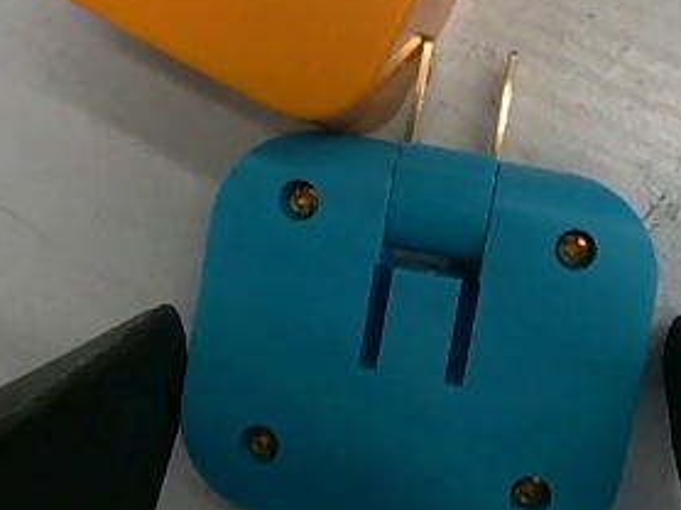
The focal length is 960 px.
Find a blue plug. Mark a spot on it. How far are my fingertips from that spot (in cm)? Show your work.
Where the fingertips would meet: at (423, 339), depth ≈ 14.9 cm
Blue plug: at (422, 327), depth ≈ 13.6 cm
Forward = object depth − fingertip depth = 13.6 − 14.9 = -1.3 cm
Right of the fingertips ≈ 0.0 cm
Down from the fingertips ≈ -0.3 cm
Straight-line distance = √(forward² + right² + down²) = √((-1.3)² + 0.0² + (-0.3)²) = 1.3 cm
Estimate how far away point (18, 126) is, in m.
0.15
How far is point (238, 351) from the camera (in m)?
0.14
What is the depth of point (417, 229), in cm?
13.7
